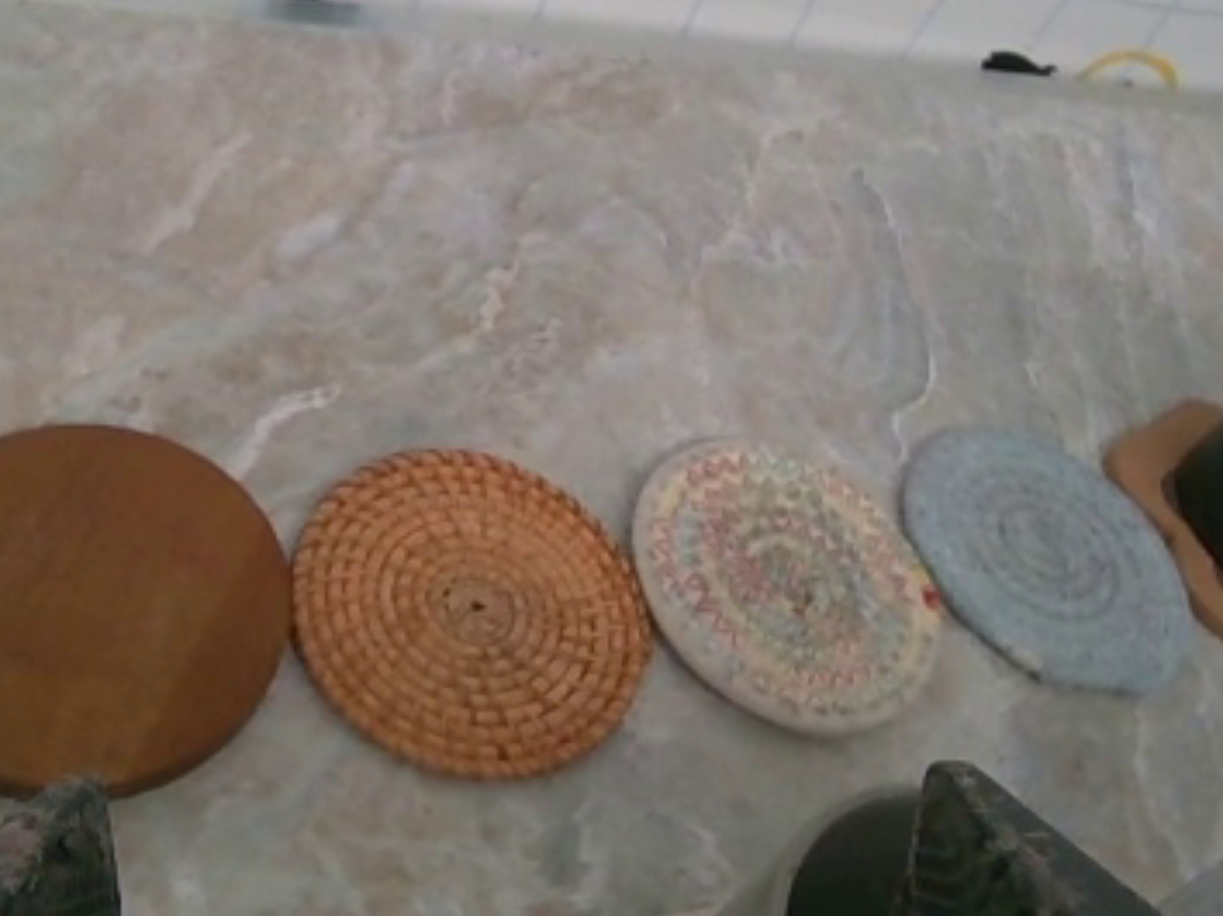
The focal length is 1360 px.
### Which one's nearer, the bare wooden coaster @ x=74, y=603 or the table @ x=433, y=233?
the bare wooden coaster

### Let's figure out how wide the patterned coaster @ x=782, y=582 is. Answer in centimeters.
around 10.6 cm

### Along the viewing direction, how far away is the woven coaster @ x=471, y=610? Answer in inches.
around 15.5 in

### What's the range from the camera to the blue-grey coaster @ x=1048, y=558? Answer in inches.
around 18.5 in

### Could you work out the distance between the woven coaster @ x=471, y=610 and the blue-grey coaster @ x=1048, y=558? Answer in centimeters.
around 21.4 cm

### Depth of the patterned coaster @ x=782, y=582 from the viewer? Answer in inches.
around 16.9 in

